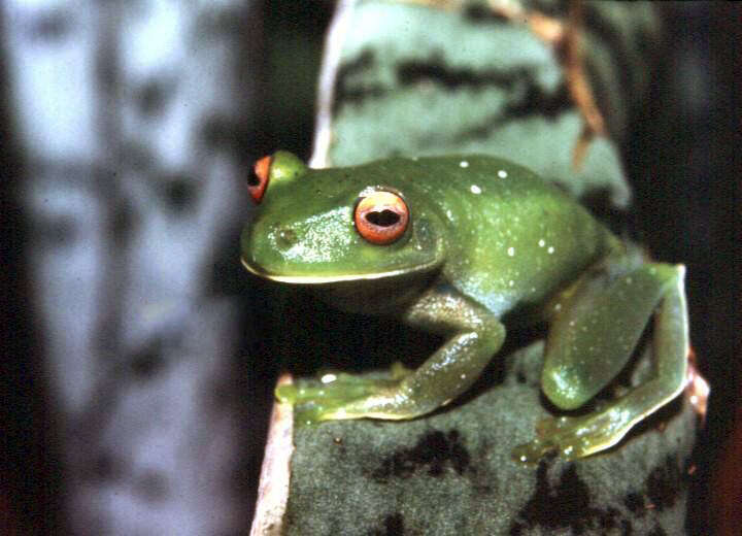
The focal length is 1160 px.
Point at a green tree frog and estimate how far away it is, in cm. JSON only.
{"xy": [470, 288], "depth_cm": 15.3}
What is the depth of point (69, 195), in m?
0.18
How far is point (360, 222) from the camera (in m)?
0.14
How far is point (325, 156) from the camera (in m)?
0.17
